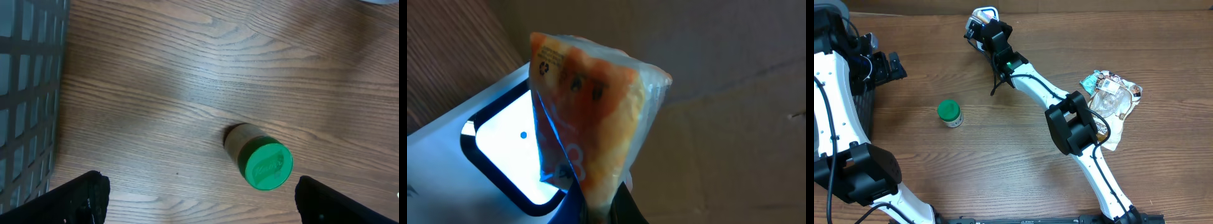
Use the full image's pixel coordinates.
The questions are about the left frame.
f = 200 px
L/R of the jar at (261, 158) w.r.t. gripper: right
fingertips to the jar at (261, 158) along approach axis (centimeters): 12.6
